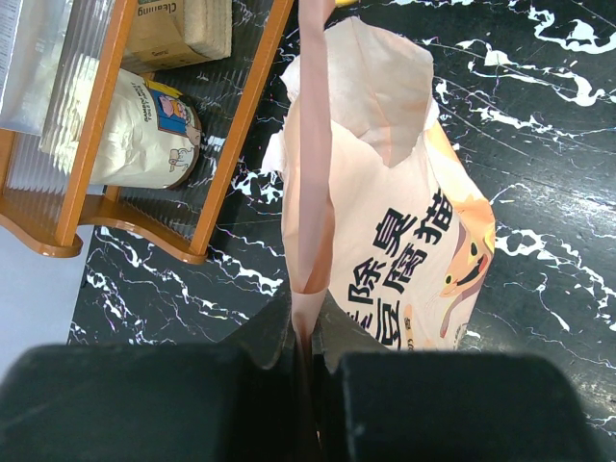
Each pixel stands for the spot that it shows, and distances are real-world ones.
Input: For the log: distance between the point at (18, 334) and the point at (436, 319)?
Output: About 58.1 cm.
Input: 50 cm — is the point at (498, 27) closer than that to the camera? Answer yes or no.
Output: Yes
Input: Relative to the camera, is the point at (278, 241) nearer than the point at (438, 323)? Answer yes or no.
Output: No
